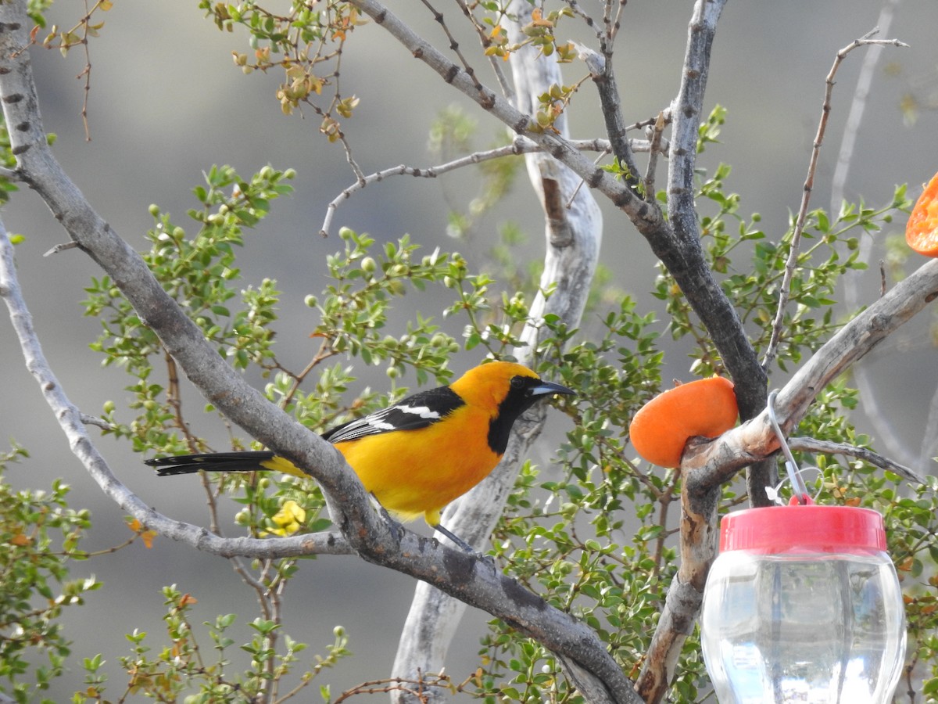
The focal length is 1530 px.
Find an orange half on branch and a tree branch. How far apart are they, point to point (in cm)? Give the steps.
Orange half on branch: at (683, 418), depth ≈ 71.4 cm
Tree branch: at (810, 186), depth ≈ 74.9 cm
Gap in the image plane ≈ 13.1 cm
Depth gap = 74.9 - 71.4 = 3.5 cm
Straight-line distance = √(gap in the image plane² + depth gap²) = √(13.1² + 3.5²) = 13.6 cm
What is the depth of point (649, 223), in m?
0.73
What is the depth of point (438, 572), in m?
0.73
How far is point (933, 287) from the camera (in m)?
0.64
